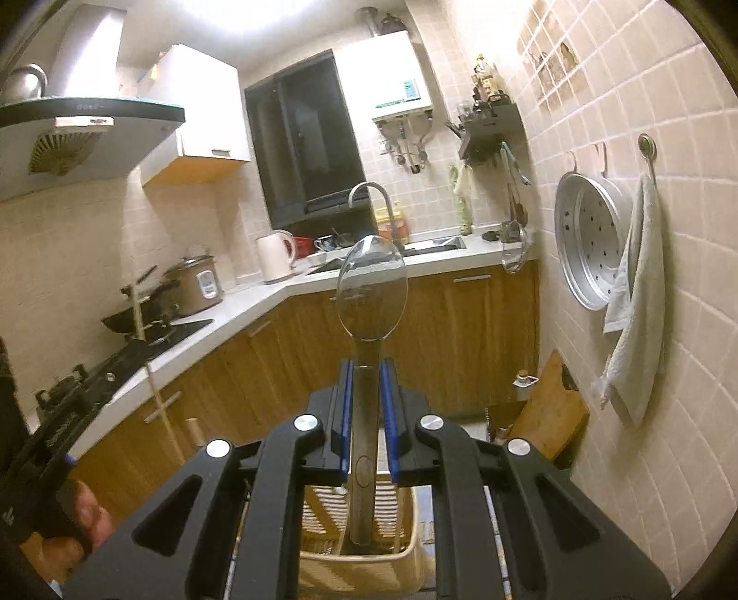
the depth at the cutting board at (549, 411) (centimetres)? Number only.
73.5
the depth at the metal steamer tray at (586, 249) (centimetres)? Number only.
50.0
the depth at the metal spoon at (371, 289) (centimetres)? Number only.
11.2
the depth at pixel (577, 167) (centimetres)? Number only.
45.7
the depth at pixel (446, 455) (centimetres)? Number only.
6.7
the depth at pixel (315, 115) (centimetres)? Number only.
151.2
